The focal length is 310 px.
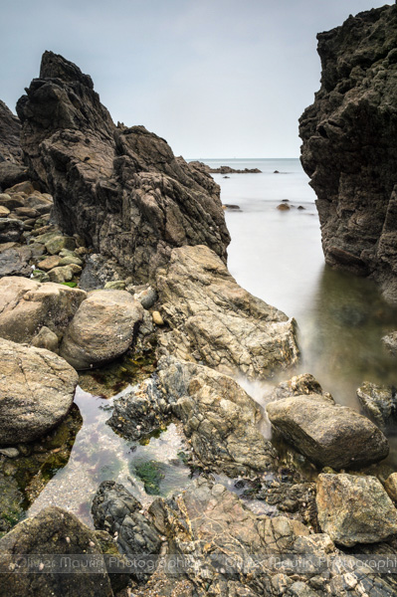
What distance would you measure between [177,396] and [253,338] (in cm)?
390

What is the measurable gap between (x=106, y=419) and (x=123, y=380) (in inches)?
73.5

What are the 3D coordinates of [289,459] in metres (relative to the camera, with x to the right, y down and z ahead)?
(2.49, 4.42, 8.46)

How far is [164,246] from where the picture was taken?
1689 centimetres

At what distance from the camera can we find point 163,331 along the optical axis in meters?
13.9

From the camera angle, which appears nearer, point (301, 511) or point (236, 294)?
point (301, 511)

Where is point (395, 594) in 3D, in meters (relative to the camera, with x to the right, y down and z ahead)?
(3.34, 5.02, 5.22)

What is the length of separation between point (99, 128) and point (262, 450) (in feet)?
112

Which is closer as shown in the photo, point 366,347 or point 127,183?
point 366,347

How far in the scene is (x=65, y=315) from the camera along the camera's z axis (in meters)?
12.5

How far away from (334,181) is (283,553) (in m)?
21.0

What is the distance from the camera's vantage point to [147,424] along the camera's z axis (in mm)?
9438

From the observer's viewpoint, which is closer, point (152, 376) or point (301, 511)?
point (301, 511)

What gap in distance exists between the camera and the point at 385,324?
15.8 m

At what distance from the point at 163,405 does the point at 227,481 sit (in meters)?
3.02

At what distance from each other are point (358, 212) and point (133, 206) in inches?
548

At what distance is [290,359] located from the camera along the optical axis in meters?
12.0

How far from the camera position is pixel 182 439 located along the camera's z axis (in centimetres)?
910

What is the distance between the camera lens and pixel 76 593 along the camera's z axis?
4.66m

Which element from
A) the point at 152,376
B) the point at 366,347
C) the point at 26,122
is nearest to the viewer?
the point at 152,376

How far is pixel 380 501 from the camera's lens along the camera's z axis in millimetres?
6602

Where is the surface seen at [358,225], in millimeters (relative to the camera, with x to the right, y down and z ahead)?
(10065, -4595, 19328)

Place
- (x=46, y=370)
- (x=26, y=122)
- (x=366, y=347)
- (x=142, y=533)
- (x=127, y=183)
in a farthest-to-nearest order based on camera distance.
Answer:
(x=26, y=122), (x=127, y=183), (x=366, y=347), (x=46, y=370), (x=142, y=533)
